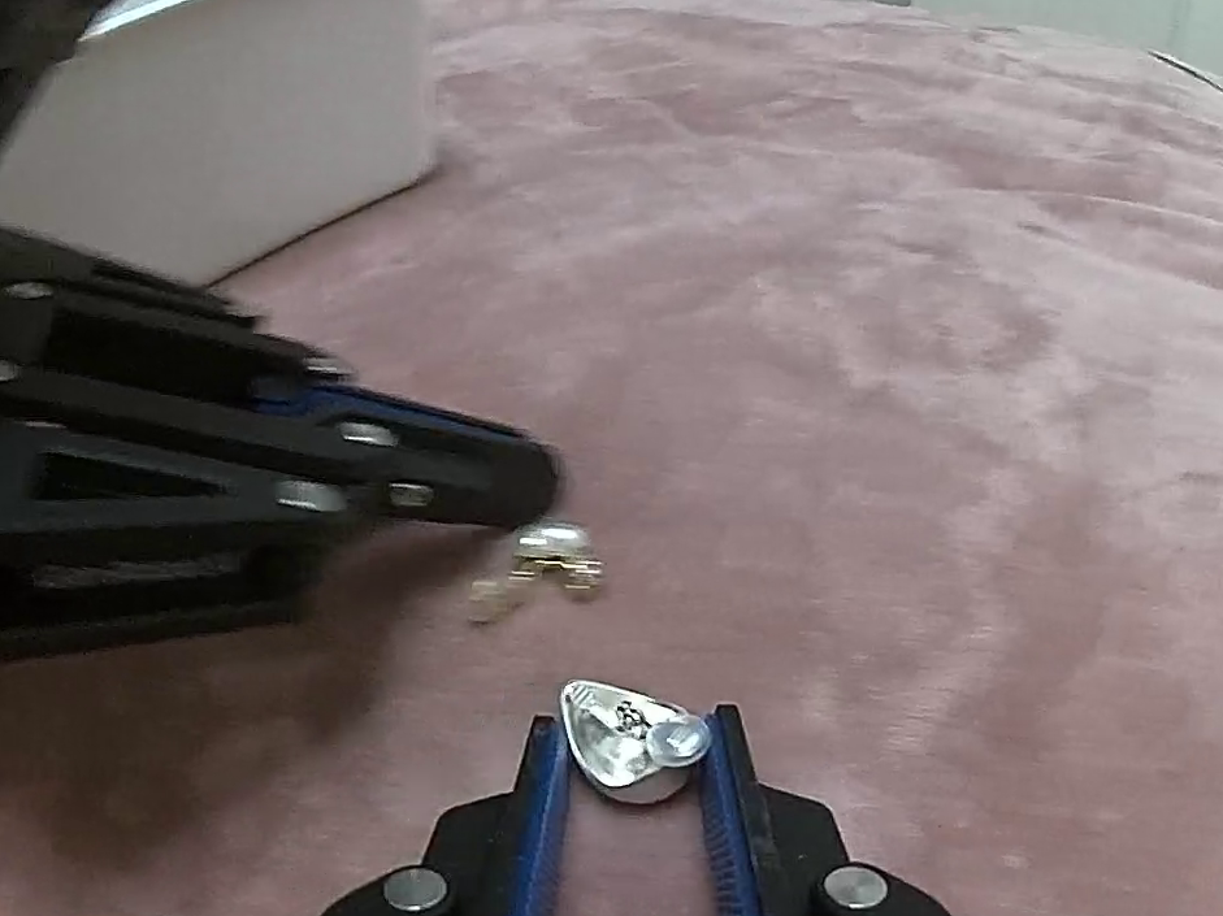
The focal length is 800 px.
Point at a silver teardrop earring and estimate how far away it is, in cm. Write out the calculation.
Location: (633, 756)
Endpoints: (565, 726), (692, 768)
Span in the image = √((692 − 565)² + (768 − 726)²) = 134 px
Physical span ≈ 2.1 cm
Distance from the camera = focal length × physical span ÷ span in the image = 800 × 2.1 ÷ 134 = 12.5 cm
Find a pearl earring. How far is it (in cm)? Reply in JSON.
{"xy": [542, 565], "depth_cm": 15.1}
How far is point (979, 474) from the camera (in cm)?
16.3
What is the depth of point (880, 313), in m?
0.205
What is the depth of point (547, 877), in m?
0.097
